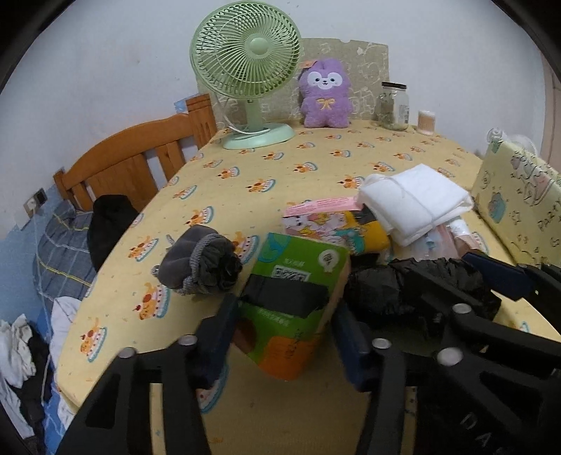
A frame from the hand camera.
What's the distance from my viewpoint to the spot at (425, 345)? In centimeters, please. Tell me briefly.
10.1 centimeters, roughly.
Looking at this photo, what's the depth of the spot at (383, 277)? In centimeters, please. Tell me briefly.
Roughly 10.7 centimeters.
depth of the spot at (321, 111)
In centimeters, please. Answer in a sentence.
The spot at (321, 111) sits about 46.7 centimeters away.
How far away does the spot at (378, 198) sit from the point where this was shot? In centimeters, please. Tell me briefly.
Maybe 16.0 centimeters.
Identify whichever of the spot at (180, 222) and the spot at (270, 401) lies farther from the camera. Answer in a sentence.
The spot at (180, 222) is farther.
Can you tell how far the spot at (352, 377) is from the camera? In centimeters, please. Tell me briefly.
Estimated at 6.4 centimeters.
